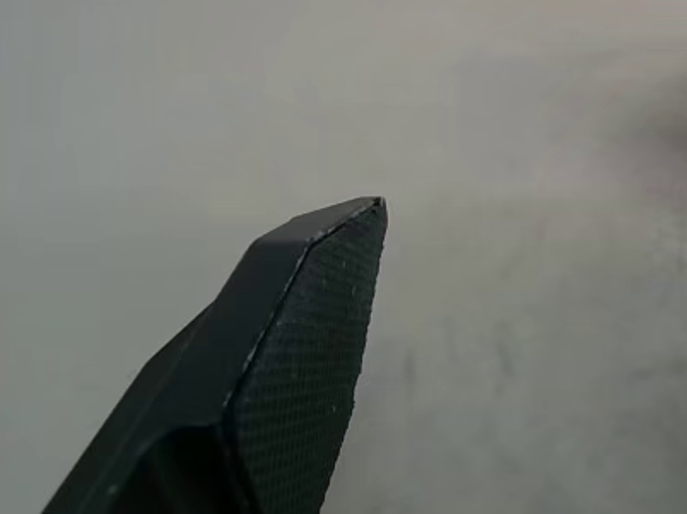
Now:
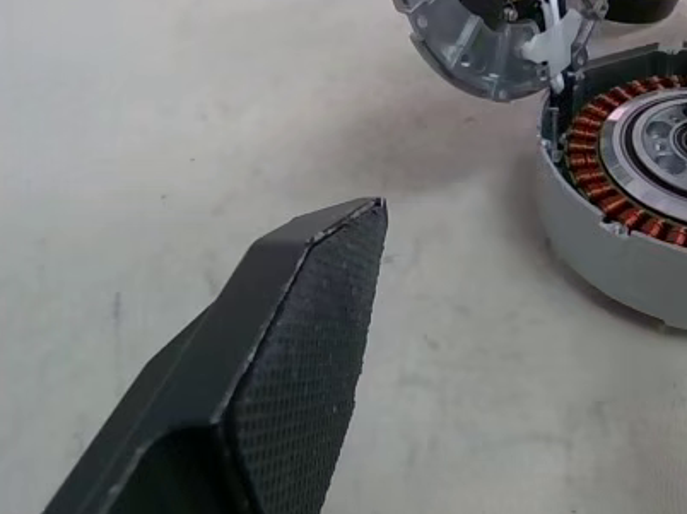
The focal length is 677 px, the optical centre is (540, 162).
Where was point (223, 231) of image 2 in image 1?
[504, 256]
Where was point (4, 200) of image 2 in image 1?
[327, 203]
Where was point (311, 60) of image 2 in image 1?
[581, 108]
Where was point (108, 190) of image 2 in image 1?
[407, 206]
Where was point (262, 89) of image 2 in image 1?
[536, 130]
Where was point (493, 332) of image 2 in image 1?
out of view
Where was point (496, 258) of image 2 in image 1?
out of view
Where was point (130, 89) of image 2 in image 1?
[424, 119]
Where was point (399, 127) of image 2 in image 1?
[665, 179]
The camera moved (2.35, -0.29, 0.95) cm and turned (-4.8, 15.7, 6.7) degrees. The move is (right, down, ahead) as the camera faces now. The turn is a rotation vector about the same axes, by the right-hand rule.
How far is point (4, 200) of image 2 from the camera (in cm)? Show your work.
Same point in image 1: (327, 203)
Lens distortion: too large to triangulate
Depth ~ 18.0 cm
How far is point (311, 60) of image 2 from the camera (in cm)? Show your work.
Same point in image 1: (581, 108)
Lens distortion: small
With the camera's turn undone = (581, 108) rotated by (4.8, -15.7, -6.7) degrees = (383, 55)
Parallax in x = 383 - 311 = 72 px
Pixels from centre = 383 - 540 = -157 px
Depth = (focal length * move right - pixels from centre * move ahead) / parallax = (677 * 2.35 - (-157) * 0.95) / 72 = (1590.95 - (-149.15)) / 72 = 1740.1 / 72 = 24.2 cm
